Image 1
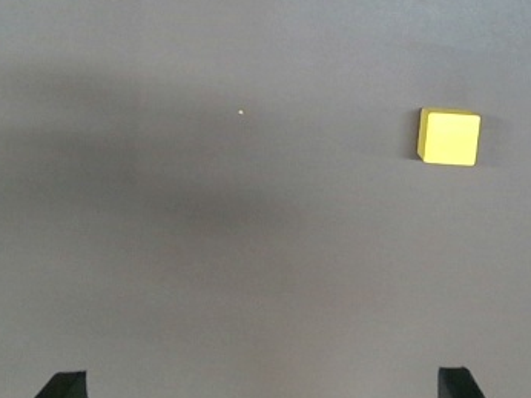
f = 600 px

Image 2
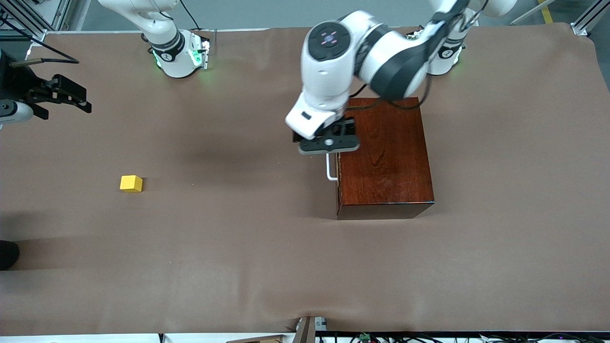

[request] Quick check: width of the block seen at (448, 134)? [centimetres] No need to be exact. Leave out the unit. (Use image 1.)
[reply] 6
